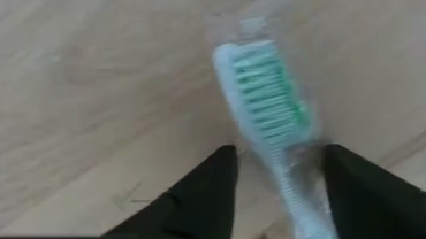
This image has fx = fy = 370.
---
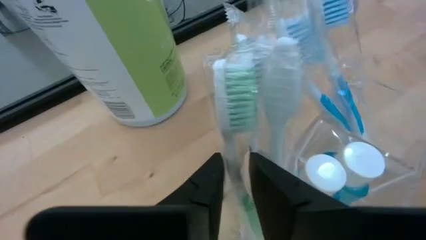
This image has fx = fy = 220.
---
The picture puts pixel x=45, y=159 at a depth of 0.251 meters.
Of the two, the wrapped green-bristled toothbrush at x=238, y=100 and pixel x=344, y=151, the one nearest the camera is the wrapped green-bristled toothbrush at x=238, y=100.
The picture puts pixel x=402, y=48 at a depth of 0.287 meters.
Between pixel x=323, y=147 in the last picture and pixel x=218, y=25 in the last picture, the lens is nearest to pixel x=323, y=147 in the last picture.
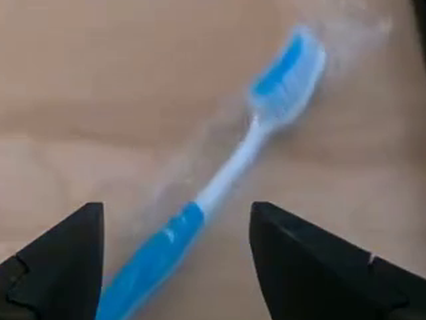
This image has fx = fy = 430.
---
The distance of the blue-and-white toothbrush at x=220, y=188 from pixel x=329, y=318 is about 0.064 meters.
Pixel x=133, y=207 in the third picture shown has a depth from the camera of 0.136 meters.
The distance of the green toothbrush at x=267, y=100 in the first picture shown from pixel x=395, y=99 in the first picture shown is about 0.033 meters.
